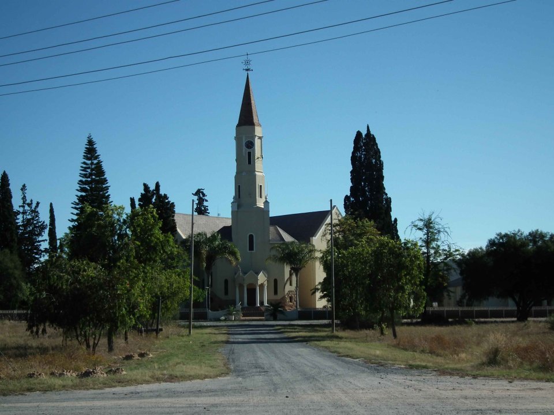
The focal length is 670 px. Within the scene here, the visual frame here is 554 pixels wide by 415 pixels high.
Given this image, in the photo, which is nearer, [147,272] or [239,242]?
[147,272]

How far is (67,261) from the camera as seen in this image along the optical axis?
2611 cm

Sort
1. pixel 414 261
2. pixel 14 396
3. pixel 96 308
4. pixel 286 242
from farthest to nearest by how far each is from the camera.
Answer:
1. pixel 286 242
2. pixel 414 261
3. pixel 96 308
4. pixel 14 396

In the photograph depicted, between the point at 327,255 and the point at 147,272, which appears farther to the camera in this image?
the point at 327,255

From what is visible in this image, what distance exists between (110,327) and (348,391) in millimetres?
13533

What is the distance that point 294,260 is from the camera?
224 feet

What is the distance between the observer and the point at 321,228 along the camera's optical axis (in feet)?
257

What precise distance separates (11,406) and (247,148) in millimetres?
62845

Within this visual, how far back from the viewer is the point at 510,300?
79875 mm

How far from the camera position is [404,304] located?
3797cm

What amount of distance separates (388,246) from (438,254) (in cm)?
2354

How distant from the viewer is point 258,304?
7288 centimetres

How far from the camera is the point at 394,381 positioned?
16.8 meters

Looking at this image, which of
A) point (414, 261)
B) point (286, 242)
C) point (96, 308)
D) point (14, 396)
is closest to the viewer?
point (14, 396)

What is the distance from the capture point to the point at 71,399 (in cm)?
1423

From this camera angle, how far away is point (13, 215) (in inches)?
2790

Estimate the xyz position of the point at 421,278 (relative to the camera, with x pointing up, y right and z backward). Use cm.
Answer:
(-403, 824, -3834)

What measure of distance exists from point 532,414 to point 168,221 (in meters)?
52.1

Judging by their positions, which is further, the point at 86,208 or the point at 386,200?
the point at 386,200

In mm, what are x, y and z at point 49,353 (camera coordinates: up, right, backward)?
(-5132, -7966, -23594)

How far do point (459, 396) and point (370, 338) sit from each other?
23.4 m

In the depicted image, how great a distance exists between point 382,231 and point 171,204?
2177 cm

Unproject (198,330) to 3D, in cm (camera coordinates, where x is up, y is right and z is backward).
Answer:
(-854, -542, -4662)
